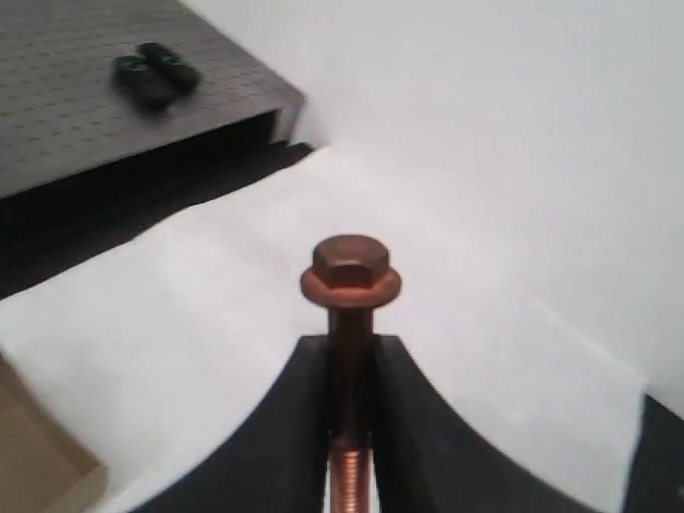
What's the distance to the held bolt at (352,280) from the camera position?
about 0.095 m
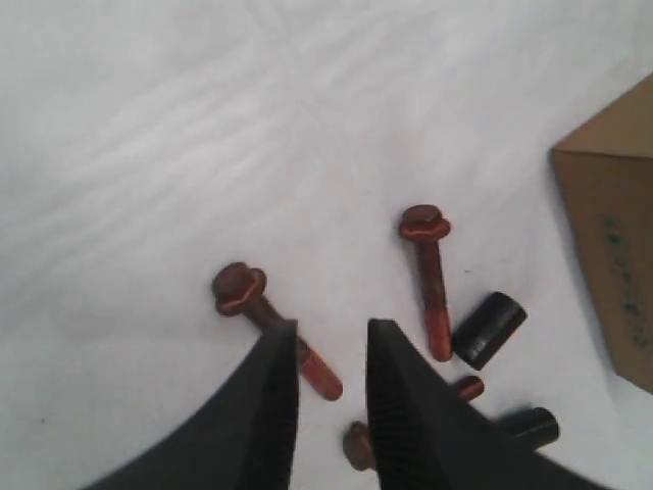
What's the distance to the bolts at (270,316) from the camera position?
about 0.181 m
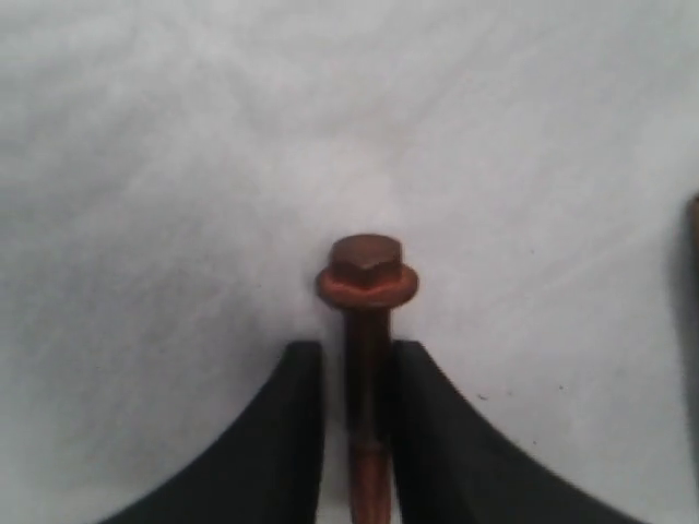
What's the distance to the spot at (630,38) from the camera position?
about 0.113 m
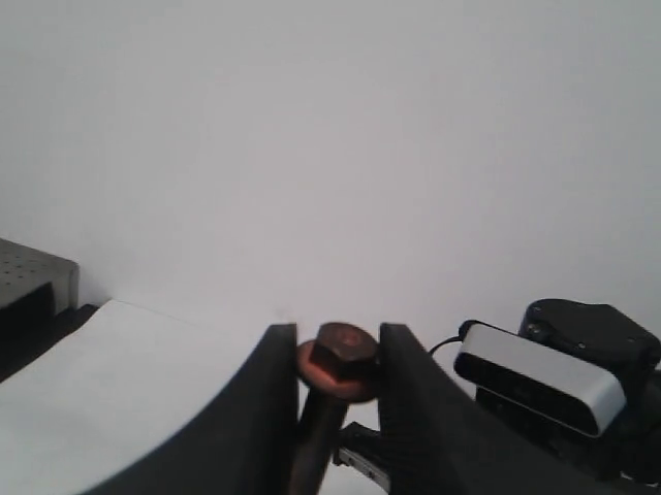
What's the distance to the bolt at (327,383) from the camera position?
about 0.104 m
